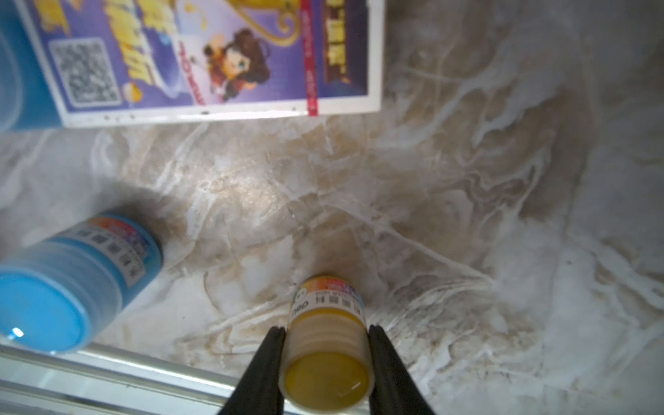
Q: Please compare the spot at [340, 23] and the spot at [534, 227] and say which is nearer to the camera. Answer in a sentence.
A: It's the spot at [340, 23].
Q: Find the depth of the spot at [535, 301]. Tell me briefly.
A: 4.2 in, roughly.
Q: Say whether the orange paint can at pixel [329, 297] is located less than 2 in from the camera that shot this. Write 1 for yes and 0 for no.
A: 0
Q: Please verify whether the lens is less than 2.5 in from the spot at [203, 139]. Write 1 for yes and 0 for no.
A: 0
Q: Which of the spot at [529, 341] and the spot at [232, 199] is at the front, depth-wise? Answer in a sentence.
A: The spot at [232, 199] sits closer.
